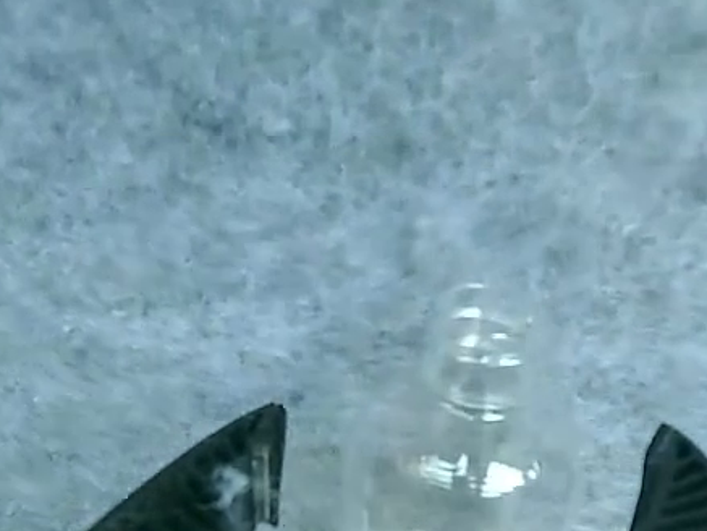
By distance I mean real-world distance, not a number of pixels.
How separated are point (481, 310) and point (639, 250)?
2.9 centimetres

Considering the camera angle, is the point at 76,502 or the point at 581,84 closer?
the point at 581,84

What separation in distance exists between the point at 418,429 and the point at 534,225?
49mm

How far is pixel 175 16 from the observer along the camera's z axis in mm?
117

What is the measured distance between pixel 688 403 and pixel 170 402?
10.2 cm

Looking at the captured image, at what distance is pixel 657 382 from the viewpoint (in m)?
0.138

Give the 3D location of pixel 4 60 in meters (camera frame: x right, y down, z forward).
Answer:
(-0.058, -0.034, 0.122)

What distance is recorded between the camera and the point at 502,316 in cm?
13.5

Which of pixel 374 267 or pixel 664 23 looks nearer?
pixel 664 23

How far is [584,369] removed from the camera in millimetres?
138

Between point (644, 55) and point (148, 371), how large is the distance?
0.350 ft

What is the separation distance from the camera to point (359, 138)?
0.123m

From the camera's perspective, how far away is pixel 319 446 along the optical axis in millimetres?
151

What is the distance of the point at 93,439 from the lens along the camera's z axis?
0.509ft

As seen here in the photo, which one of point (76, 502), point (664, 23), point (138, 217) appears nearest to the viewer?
point (664, 23)

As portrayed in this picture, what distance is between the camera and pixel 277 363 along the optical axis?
0.143 m

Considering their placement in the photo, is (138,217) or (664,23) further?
(138,217)

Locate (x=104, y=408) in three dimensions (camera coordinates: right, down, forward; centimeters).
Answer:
(-5.2, 3.0, 15.1)

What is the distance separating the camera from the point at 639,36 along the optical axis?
4.45 inches

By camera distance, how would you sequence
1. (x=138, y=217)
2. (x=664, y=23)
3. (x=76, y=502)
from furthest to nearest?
(x=76, y=502)
(x=138, y=217)
(x=664, y=23)

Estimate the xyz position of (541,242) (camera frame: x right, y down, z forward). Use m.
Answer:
(0.033, -0.004, 0.128)

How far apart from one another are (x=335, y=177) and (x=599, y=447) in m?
0.076

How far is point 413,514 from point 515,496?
22 millimetres
